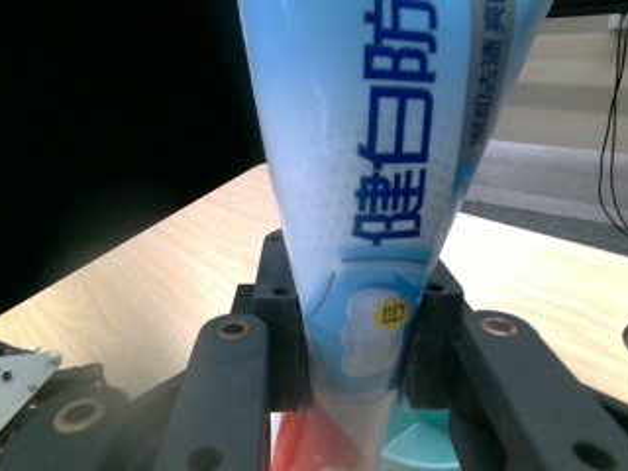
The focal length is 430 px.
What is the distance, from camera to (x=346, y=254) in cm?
6.4

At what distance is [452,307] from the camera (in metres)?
0.078

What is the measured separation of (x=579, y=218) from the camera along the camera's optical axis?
1.441m

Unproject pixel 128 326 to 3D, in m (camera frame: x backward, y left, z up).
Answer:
(-0.432, 0.191, -0.094)

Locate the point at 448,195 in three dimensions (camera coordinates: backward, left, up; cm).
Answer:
(-6.1, -1.9, 0.6)

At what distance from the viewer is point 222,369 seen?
62 millimetres

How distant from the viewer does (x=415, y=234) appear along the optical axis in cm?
6.3

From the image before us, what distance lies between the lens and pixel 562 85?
124.8 centimetres

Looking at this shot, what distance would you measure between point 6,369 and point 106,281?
1.004 feet

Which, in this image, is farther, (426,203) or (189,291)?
(189,291)

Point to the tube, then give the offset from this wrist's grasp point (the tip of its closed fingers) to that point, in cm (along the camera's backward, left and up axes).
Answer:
(375, 187), offset (5.5, -0.3, 1.3)

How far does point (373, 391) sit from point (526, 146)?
5.586ft

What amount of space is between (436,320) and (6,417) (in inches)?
9.28

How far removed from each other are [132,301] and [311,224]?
457 mm

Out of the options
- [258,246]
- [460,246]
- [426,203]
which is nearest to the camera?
[426,203]

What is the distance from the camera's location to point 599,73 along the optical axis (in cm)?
117.4

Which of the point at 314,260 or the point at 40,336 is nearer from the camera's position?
the point at 314,260

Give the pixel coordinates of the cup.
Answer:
(424, 454)

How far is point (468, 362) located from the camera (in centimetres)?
7.1
